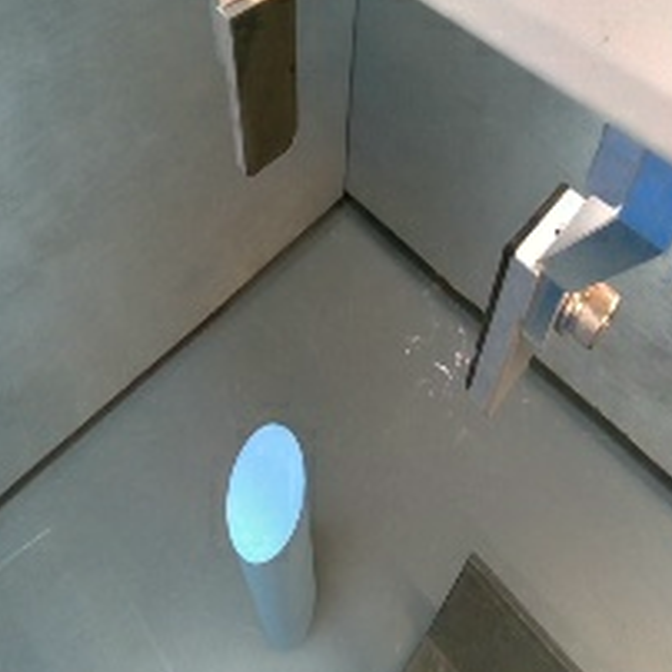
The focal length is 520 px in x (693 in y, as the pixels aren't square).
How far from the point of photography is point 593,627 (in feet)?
0.871

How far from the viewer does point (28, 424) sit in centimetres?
30.0

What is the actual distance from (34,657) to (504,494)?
0.260 m

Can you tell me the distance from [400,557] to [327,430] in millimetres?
72

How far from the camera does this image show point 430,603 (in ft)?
0.892

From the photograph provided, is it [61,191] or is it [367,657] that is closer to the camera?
[367,657]

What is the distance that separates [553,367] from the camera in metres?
0.328

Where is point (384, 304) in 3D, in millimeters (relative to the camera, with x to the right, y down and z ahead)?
(34, -16, 368)

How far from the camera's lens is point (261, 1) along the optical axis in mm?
118

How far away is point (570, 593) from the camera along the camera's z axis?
0.897 ft

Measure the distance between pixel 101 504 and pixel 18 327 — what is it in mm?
90

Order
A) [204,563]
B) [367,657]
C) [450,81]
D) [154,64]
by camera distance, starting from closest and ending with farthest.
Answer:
[367,657] < [204,563] < [154,64] < [450,81]

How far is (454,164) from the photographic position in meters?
0.364

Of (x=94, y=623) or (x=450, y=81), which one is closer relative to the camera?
(x=94, y=623)

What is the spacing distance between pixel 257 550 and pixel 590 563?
0.196 m

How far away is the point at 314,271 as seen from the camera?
38.3 cm

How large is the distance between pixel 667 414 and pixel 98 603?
0.326m

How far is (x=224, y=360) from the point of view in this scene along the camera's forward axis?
34.6 cm

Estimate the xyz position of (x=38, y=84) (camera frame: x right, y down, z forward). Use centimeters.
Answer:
(-17.1, -10.8, 29.8)

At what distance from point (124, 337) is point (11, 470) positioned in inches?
3.35

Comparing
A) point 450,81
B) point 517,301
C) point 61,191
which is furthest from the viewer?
point 450,81

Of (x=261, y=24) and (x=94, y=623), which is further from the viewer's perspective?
(x=94, y=623)

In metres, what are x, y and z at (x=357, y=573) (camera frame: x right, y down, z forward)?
(0.012, 0.097, 0.280)
